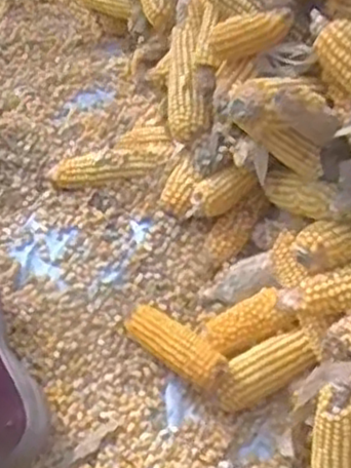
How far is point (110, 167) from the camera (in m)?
0.895
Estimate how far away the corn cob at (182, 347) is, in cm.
78.1
